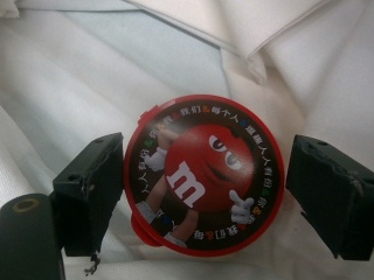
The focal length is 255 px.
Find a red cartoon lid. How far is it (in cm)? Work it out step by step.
Position in the image: (202, 175)
Opposite edges: (204, 95), (204, 256)
Size in pixels = 256 − 95 = 161 px
Real size ≈ 6.2 cm
Depth = focal length × real size ÷ size in pixels = 255 × 6.2 ÷ 161 = 9.8 cm
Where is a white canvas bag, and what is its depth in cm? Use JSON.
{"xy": [49, 87], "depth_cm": 18.0}
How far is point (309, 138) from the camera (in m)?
0.091
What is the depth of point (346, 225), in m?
0.068
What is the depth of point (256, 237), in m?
0.094
